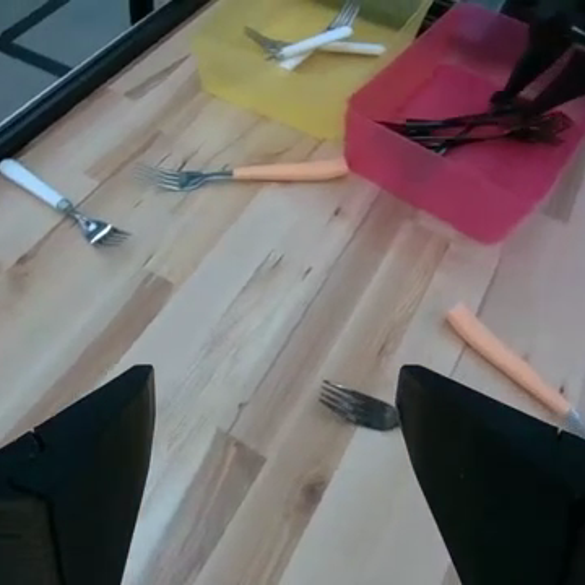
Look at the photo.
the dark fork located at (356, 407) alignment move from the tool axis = 8.2cm to the right, 15.1cm down.
